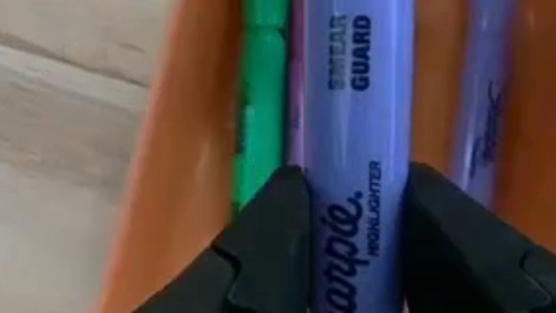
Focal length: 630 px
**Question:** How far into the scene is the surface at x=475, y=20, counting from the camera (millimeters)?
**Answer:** Its depth is about 221 mm.

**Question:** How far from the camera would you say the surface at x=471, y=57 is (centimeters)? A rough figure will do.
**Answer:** Somewhere near 22 cm.

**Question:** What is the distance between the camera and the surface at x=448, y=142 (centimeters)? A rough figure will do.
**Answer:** It's 24 cm away.

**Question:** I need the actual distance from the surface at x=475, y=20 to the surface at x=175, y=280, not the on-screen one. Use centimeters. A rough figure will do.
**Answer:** About 18 cm, straight-line.

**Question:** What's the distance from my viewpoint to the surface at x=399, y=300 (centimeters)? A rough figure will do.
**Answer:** About 10 cm from the camera.

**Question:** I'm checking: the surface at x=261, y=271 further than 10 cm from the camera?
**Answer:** No

